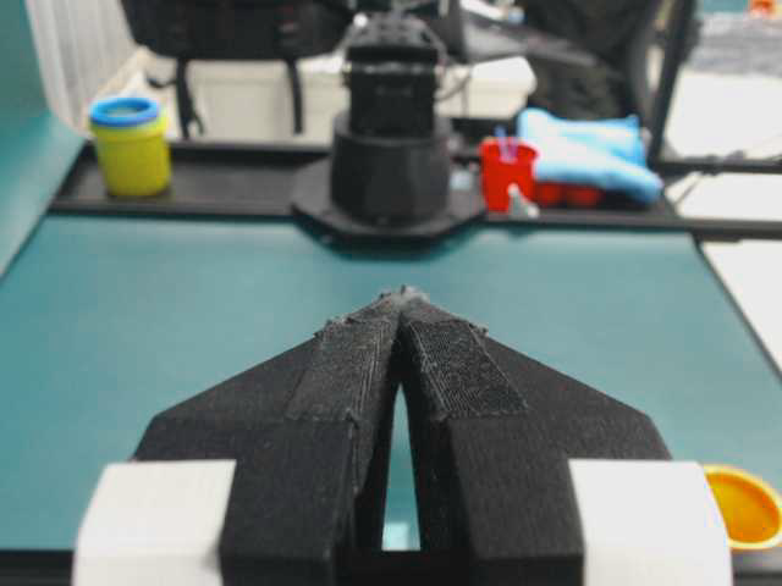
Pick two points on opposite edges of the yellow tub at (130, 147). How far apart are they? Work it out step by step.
Actual span ≈ 8.1 cm
Opposite edges: (95, 147), (167, 144)
Apparent span = sqrt((167 - 95)^2 + (147 - 144)^2) = 72 px
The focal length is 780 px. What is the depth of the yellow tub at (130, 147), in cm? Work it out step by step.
Distance from the camera = focal length * actual span / apparent span = 780 * 8.1 / 72 = 87.8 cm
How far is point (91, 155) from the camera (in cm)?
102.0
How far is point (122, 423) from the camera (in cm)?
56.7
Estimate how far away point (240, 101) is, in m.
1.678
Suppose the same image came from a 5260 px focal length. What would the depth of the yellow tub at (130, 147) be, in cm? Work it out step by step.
Distance from the camera = focal length * actual span / apparent span = 5260 * 8.1 / 72 = 591.8 cm
